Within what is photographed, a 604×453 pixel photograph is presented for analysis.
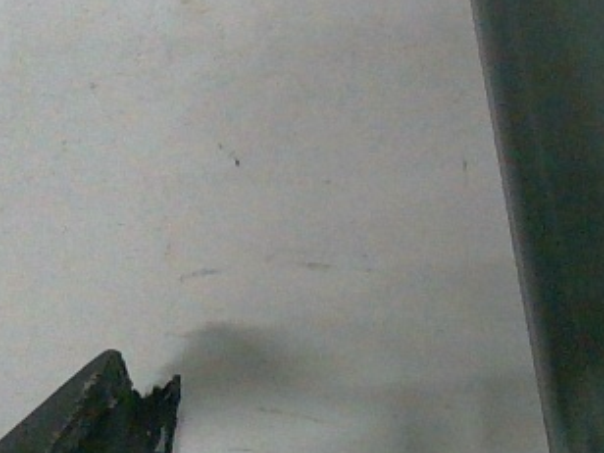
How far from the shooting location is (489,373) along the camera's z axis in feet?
0.336

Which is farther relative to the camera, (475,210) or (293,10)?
(293,10)

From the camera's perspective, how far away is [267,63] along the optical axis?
137mm

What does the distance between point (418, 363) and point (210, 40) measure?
0.231 ft

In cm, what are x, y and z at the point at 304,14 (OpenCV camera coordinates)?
(0.0, -3.8, 14.0)

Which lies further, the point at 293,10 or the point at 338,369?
the point at 293,10

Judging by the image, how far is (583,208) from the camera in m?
0.115

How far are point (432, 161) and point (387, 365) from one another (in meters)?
0.033

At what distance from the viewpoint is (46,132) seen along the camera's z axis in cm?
13.4

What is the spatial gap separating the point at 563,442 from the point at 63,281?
74 mm

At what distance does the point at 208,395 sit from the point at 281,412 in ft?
0.035

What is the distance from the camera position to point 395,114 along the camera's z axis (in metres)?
0.126

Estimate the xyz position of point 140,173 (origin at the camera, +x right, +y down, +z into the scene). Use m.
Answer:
(-0.026, -0.009, 0.128)

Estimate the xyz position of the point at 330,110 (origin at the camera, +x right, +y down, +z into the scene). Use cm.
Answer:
(0.5, -1.9, 12.9)

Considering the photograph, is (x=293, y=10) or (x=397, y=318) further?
(x=293, y=10)

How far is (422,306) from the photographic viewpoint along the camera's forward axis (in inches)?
4.33

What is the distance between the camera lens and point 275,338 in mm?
114

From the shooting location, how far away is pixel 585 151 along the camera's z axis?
4.69 inches

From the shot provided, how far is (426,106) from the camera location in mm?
126

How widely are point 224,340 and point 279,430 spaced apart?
0.016 metres
